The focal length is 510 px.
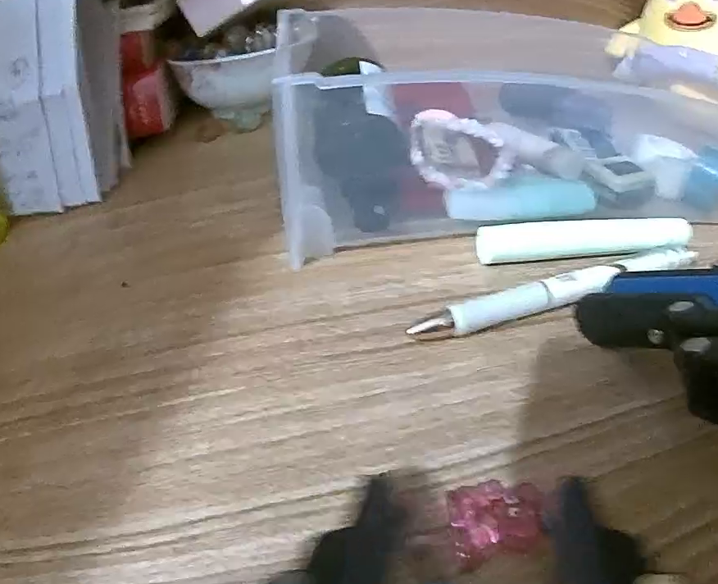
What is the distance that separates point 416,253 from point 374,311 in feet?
0.129

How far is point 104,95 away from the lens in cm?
25.3

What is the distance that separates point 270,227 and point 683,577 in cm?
21.0

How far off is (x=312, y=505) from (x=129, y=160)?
26.5 centimetres

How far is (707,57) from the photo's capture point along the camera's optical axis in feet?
0.903

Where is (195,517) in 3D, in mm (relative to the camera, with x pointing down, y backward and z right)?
(59, -125, -48)

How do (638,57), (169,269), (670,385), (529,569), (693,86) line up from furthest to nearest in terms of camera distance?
(638,57) > (693,86) > (169,269) > (670,385) > (529,569)

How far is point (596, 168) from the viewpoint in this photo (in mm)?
199

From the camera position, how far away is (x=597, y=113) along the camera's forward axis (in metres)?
0.179

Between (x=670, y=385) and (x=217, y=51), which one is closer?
(x=670, y=385)

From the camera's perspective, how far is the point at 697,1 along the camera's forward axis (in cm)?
28.6

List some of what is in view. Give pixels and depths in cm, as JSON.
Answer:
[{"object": "pink beaded charm", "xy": [489, 526], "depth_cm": 11.5}]

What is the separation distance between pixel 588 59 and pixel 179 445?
0.349 m

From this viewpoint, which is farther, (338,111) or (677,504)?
(338,111)

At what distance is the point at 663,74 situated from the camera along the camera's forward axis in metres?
0.304

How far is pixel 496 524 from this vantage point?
0.377ft

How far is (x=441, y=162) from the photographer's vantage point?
188 mm

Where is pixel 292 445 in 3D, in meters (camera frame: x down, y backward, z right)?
(0.044, -0.141, -0.021)
